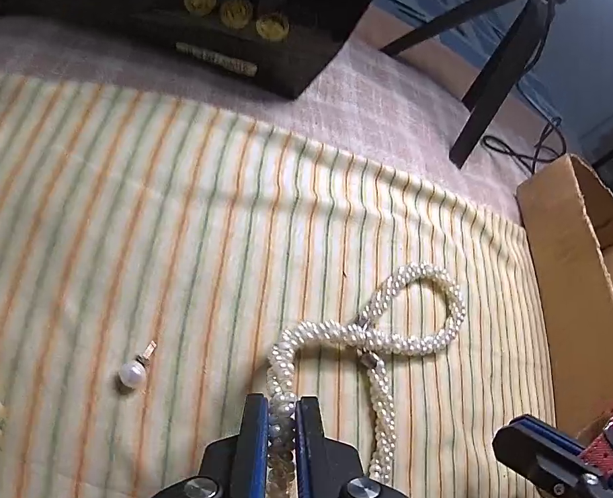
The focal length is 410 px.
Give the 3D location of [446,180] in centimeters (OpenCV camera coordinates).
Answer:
(9.7, -4.9, 27.6)

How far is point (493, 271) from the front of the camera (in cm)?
25.0

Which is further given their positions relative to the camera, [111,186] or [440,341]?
[440,341]

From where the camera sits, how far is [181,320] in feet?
0.463

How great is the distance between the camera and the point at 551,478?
12.1cm

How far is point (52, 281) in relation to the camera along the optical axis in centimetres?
12.4

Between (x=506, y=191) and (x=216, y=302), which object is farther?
(x=506, y=191)

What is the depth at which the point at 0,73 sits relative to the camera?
0.150 meters

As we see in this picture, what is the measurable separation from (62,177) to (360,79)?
223mm

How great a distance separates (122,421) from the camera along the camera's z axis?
115 millimetres

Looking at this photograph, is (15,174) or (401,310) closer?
(15,174)

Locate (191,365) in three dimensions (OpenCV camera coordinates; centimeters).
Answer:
(-4.0, 4.0, 13.5)

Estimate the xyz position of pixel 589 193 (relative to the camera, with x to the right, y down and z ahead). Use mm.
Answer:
(263, -60, 319)

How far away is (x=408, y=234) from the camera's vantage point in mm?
221

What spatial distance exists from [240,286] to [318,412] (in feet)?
0.210

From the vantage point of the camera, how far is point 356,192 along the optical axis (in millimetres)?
218

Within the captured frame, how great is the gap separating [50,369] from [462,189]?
0.273m

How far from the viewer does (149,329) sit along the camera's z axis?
13.4 cm

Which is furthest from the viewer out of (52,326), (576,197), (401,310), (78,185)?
(576,197)

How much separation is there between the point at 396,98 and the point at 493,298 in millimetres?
166

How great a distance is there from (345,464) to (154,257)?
0.100 metres

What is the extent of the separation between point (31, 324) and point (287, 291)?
100 mm

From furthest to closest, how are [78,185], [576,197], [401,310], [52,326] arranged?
[576,197] > [401,310] > [78,185] > [52,326]
